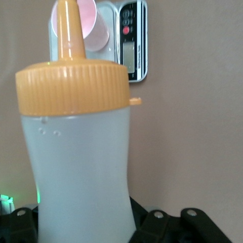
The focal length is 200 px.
Input: Can you tell me the distance from the gripper's fingers to the sauce @ (78, 167)?
Output: My estimate: 8.3 cm.
